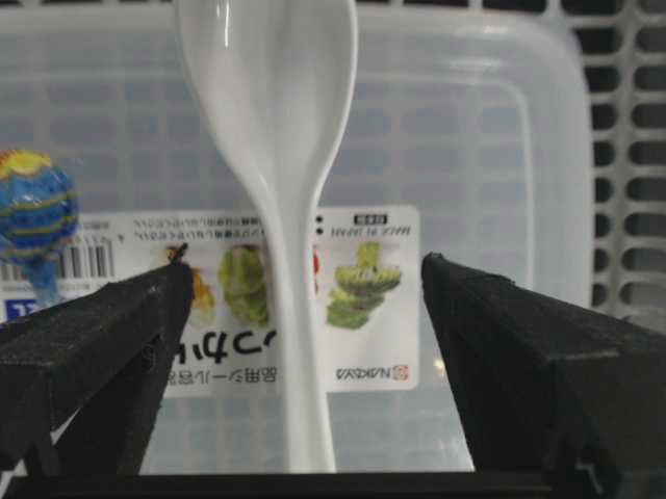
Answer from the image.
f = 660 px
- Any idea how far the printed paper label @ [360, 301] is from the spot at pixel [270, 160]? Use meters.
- 0.047 m or so.
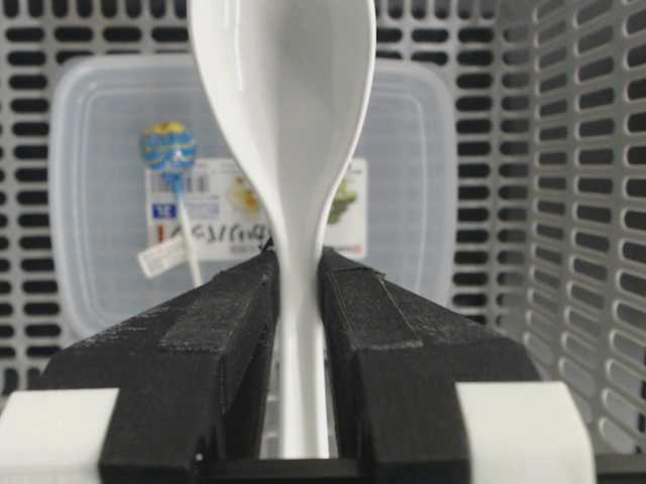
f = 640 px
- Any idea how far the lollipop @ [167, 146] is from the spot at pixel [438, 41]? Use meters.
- 0.206 m or so.
